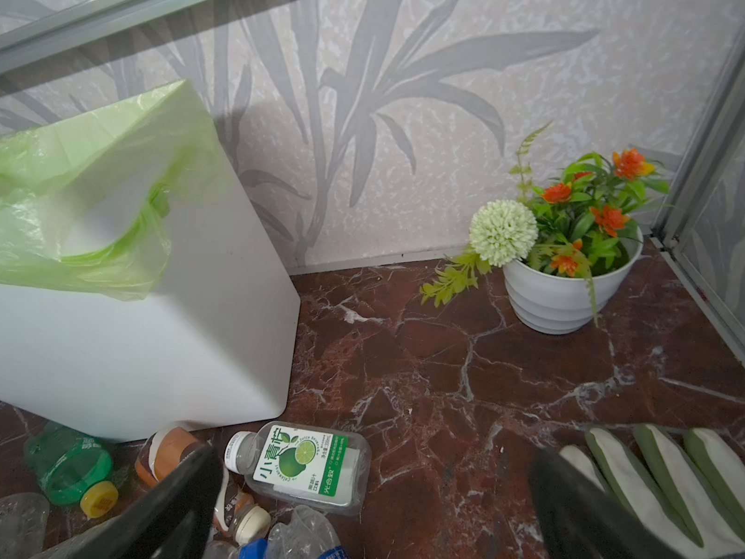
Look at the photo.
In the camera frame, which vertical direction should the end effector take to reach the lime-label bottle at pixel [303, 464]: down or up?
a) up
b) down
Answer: b
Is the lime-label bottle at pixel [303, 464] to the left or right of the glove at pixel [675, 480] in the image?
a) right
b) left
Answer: b
